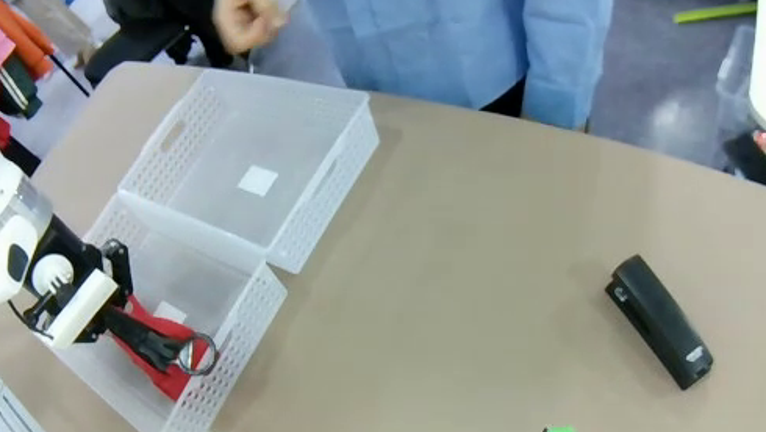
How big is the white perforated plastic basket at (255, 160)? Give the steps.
Physical size ≈ 23.3 cm
Edges: (198, 246), (299, 82)
Size in the image = √((299 - 198)² + (246 - 82)²) = 193 px
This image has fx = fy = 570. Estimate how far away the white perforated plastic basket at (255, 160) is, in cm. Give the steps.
Depth = focal length × physical size / size in the image = 570 × 23.3 / 193 = 68.8 cm
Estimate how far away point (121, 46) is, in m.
2.072
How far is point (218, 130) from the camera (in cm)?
77.4
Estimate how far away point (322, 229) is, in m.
0.626
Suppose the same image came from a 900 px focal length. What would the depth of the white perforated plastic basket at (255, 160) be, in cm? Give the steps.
Depth = focal length × physical size / size in the image = 900 × 23.3 / 193 = 108.7 cm
